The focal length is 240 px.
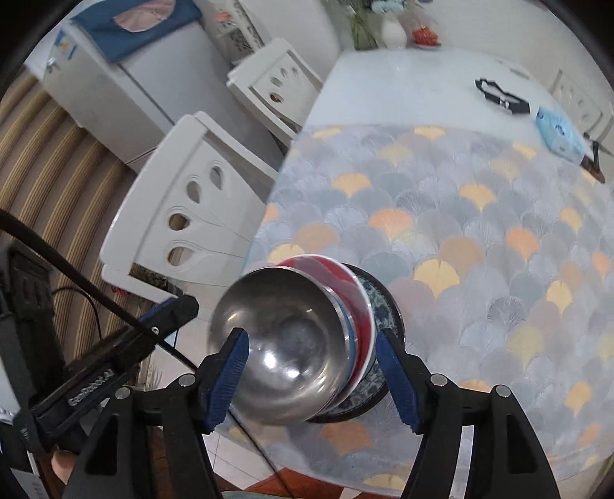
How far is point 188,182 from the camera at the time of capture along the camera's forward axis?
0.376 meters

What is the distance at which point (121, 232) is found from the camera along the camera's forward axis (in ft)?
0.927

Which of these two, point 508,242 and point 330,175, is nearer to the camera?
point 508,242

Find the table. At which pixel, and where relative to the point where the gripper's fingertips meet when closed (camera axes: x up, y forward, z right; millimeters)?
[499,268], offset (41, 91, 231)

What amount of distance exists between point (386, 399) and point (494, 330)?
14.6cm

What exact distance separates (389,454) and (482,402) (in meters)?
0.201

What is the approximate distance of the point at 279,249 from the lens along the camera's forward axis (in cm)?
32.7

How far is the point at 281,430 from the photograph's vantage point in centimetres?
24.1

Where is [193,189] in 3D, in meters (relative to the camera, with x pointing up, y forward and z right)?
(0.163, 0.405, -0.226)

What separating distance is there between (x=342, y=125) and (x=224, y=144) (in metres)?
0.244

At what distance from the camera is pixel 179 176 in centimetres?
35.7

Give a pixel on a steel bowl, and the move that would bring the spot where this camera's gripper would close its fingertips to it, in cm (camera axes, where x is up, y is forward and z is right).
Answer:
(284, 345), offset (-2.2, 5.4, -2.0)

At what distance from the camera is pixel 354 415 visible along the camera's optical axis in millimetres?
206

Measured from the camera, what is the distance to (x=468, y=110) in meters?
0.327

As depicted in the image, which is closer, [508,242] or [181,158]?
[508,242]

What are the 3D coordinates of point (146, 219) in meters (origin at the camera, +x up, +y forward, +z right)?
(0.087, 0.316, -0.268)

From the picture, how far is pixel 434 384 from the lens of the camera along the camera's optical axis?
0.071m

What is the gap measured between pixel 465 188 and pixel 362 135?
20.1 cm

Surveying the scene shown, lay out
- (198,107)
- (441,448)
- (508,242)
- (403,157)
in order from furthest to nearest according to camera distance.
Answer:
(198,107) → (403,157) → (508,242) → (441,448)
